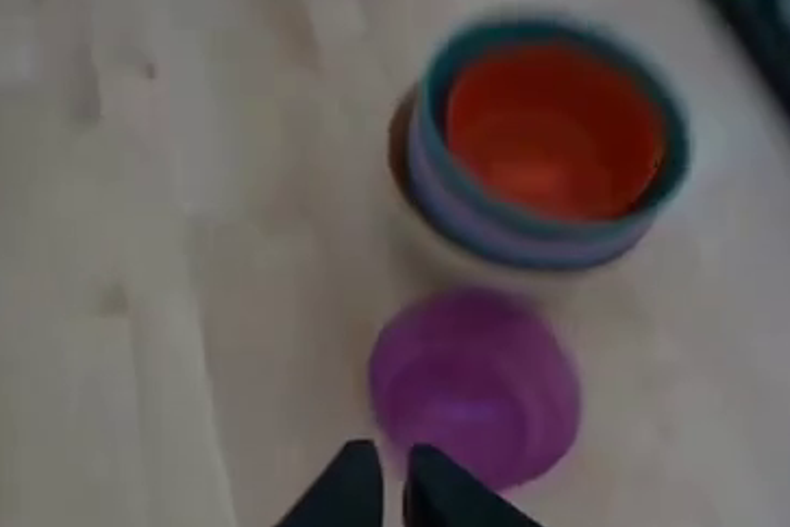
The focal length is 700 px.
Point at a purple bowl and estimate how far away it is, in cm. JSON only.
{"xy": [471, 371], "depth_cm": 43.9}
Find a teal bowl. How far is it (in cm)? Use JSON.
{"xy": [495, 33], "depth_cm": 40.8}
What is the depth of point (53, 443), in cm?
40.9
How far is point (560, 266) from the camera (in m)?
0.398
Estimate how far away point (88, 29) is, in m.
0.559
